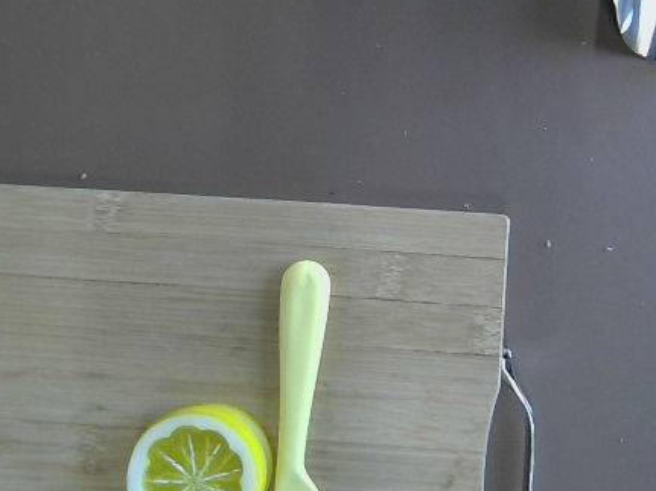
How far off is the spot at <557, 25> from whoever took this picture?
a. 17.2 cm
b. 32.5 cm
b
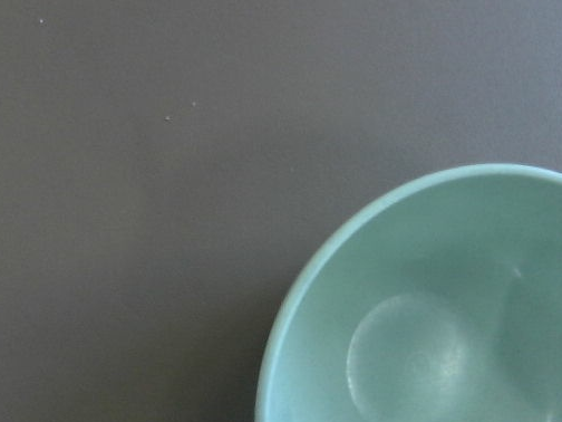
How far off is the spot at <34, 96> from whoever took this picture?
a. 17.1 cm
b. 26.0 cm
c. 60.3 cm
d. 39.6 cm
a
